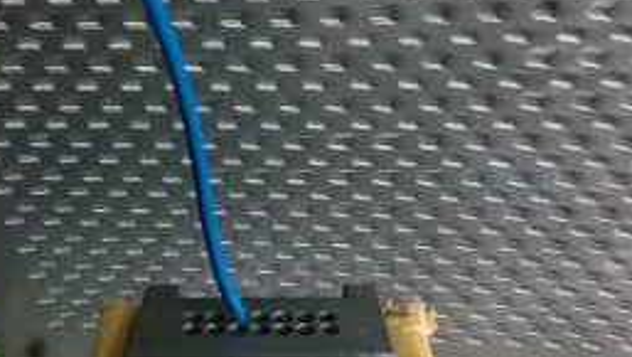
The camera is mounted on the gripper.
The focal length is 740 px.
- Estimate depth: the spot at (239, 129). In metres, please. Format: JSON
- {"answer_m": 0.331}
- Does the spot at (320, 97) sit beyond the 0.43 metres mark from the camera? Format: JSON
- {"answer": false}
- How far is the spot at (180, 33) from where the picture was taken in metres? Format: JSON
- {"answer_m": 0.300}
